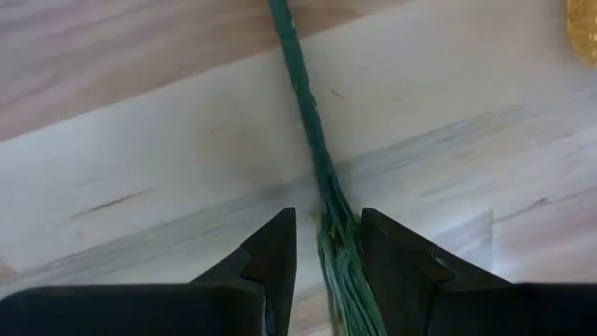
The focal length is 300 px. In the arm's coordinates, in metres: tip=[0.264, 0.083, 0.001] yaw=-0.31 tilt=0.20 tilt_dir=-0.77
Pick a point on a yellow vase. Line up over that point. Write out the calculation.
Yellow vase: pixel (581, 24)
Spot straight below the gripper: (325, 215)
Gap right in the picture: about 0.078 m
Gap up in the picture: about 0.065 m
Picture right, in the arm's axes = (cos(yaw), sin(yaw)) = (cos(-0.31), sin(-0.31)) = (0.952, -0.305)
Picture up, in the arm's axes = (-sin(yaw), cos(yaw)) = (0.305, 0.952)
Move = gap right * picture right + gap up * picture up = 0.078 * (0.952, -0.305) + 0.065 * (0.305, 0.952) = (0.094, 0.038) m
Goal = tip + move = (0.264, 0.083) + (0.094, 0.038) = (0.358, 0.121) m
Distance to move = sqrt(0.094^2 + 0.038^2) = 0.101 m
Lined up before the move (within 0.02 m)? 0.101 >= 0.02, so no
